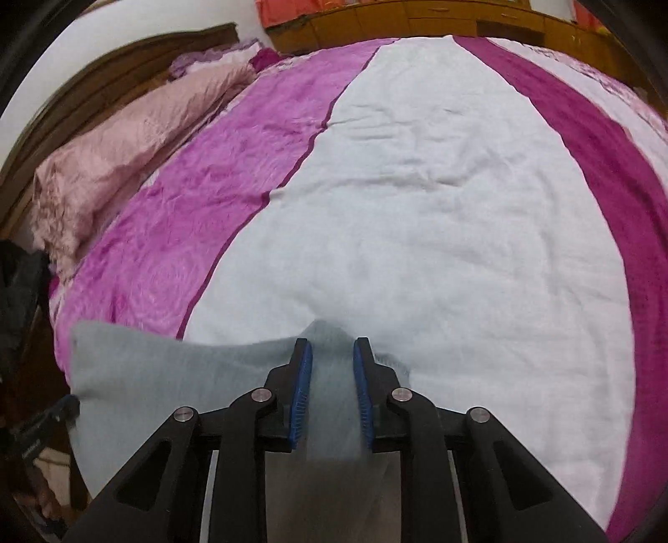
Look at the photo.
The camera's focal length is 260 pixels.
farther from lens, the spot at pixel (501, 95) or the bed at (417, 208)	the spot at pixel (501, 95)
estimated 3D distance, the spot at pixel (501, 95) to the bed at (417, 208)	28 centimeters
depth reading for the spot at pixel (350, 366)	11 centimeters
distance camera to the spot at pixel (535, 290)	10 centimeters
